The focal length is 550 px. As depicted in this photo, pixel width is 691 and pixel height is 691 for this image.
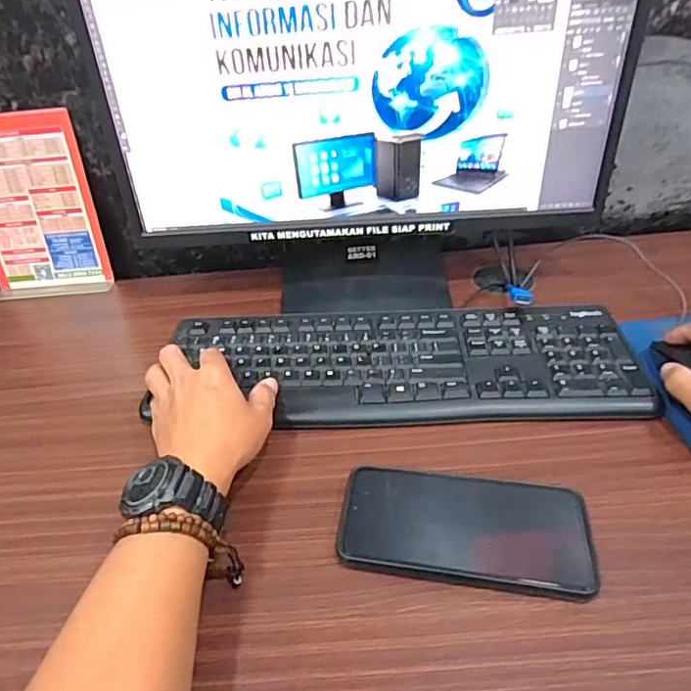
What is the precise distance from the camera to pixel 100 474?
17.13 inches

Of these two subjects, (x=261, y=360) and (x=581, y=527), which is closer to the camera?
(x=581, y=527)

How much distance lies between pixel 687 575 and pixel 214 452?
1.012ft

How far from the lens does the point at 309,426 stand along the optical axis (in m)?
0.462

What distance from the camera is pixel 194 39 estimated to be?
19.34 inches

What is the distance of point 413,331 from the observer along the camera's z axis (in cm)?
54.3

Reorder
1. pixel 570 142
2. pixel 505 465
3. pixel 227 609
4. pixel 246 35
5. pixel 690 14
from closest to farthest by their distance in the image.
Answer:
pixel 227 609 < pixel 505 465 < pixel 246 35 < pixel 570 142 < pixel 690 14

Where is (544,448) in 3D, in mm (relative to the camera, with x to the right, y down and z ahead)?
(153, 80, 433)

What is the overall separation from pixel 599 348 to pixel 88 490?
451 millimetres

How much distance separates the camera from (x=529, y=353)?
507 mm

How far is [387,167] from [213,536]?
394mm

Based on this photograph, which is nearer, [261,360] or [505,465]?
[505,465]

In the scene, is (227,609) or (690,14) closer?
(227,609)

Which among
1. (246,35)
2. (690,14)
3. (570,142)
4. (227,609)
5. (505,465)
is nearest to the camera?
(227,609)

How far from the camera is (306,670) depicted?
1.031 feet

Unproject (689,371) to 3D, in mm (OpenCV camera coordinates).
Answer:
(269, 20, 446)

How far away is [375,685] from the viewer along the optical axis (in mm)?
306

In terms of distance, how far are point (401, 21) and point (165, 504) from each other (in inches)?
17.39

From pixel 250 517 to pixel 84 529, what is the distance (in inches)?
4.86

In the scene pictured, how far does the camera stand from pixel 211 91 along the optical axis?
0.516 metres

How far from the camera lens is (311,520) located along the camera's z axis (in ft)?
1.301

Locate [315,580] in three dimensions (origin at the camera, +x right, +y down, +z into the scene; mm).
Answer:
(-20, 155, 359)

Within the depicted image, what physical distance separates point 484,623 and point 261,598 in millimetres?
138
